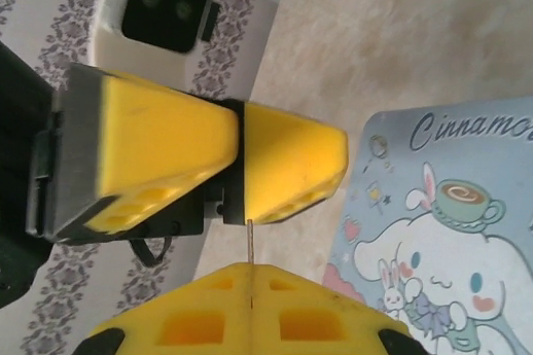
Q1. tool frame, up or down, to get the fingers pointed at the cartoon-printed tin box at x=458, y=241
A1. down

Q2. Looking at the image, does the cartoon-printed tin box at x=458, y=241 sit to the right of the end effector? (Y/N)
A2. Y

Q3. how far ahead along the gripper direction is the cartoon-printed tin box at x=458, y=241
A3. ~73 mm

